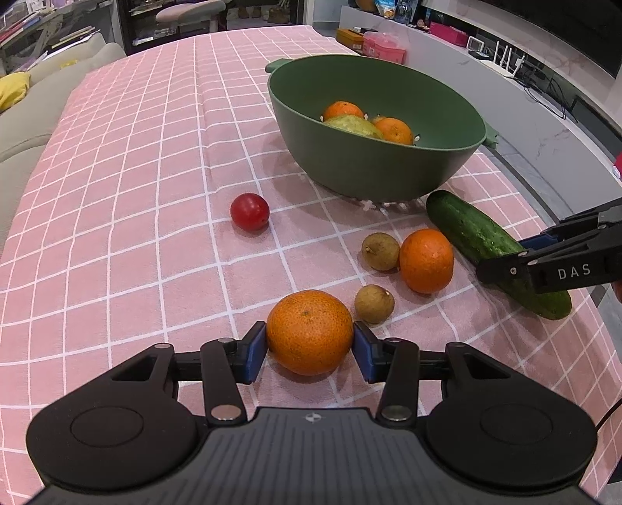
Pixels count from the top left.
Are the camera and the spot at x=147, y=220 more than 40 cm apart? no
farther from camera: the spot at x=296, y=361 or the red tomato seen at x=250, y=212? red tomato seen at x=250, y=212
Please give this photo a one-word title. Produce
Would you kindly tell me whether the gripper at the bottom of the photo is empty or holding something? Holding an orange
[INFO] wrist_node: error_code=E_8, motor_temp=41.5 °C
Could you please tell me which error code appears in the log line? The error code in the log line is E_8.
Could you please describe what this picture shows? A black robotic gripper holds an orange over a pink checked tablecloth, with a green bowl of fruit, a cucumber, a small red tomato and other fruit nearby, and a second gripper at the right.
Work out how far the green bowl seen at x=373, y=163 is from the camera's viewpoint. Measure in cm. Round it. Digits only. 18
